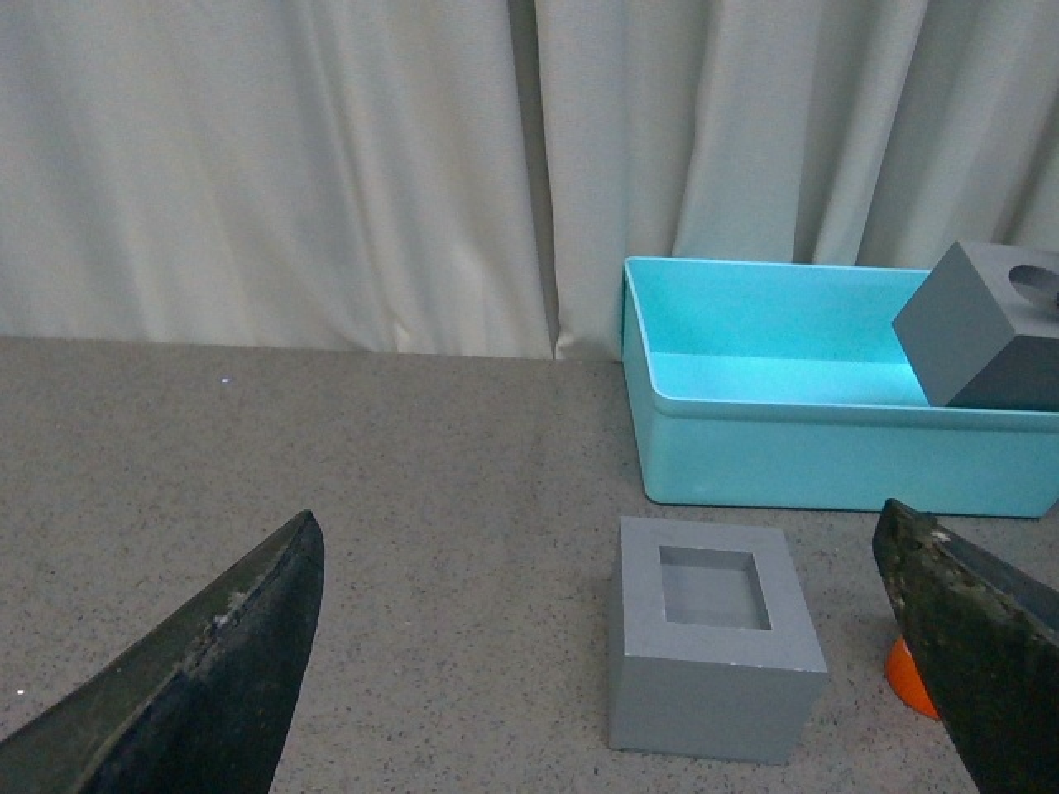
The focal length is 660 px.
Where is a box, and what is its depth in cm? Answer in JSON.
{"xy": [718, 670], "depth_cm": 29.4}
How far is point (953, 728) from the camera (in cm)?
8.5
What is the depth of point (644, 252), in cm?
62.4
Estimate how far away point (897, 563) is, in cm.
9.4
